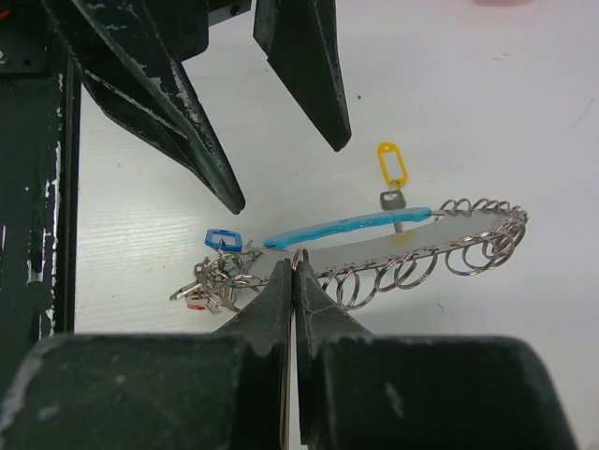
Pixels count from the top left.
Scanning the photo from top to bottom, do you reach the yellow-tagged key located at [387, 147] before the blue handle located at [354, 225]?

yes

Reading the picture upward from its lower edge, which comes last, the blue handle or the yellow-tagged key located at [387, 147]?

the yellow-tagged key

